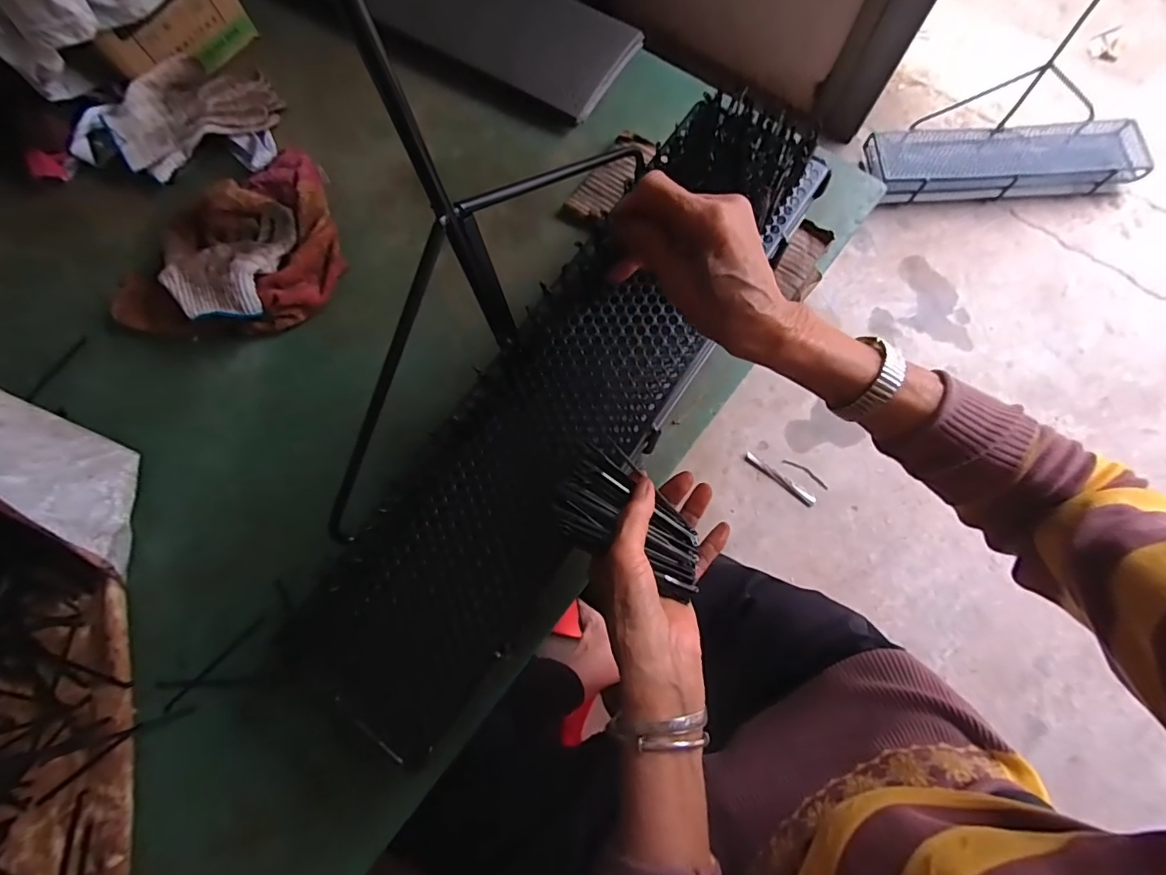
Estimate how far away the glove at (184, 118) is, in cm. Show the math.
Opposite edges: (118, 147), (262, 75)
Actual size ≈ 18.7 cm
Size in the image = √((262 − 118)² + (147 − 75)²) = 161 px
Focal length ≈ 500 px
Depth = focal length × actual size / size in the image = 500 × 18.7 / 161 = 58.1 cm
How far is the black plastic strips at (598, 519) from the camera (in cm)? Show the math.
Opposite edges: (556, 491), (697, 581)
Actual size ≈ 12.2 cm
Size in the image = √((697 − 556)² + (581 − 491)²) = 167 px
Depth = focal length × actual size / size in the image = 500 × 12.2 / 167 = 36.5 cm
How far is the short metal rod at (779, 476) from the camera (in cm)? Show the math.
Opposite edges: (744, 454), (814, 504)
Actual size ≈ 19.0 cm
Size in the image = √((814 − 744)² + (504 − 454)²) = 86 px
Depth = focal length × actual size / size in the image = 500 × 19.0 / 86 = 110.5 cm
